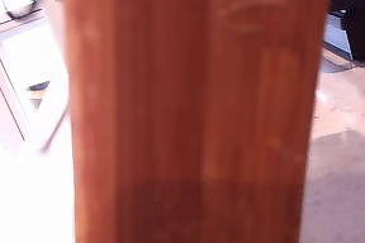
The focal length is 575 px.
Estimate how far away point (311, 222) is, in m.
0.382
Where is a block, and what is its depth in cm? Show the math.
Pixel: (190, 133)
Edges: (75, 183), (304, 183)
Size in the image = 304 − 75 = 229 px
Actual size ≈ 3.6 cm
Distance from the camera = focal length × actual size / size in the image = 575 × 3.6 / 229 = 9.0 cm
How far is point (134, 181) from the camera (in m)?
0.090
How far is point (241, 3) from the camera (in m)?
0.080
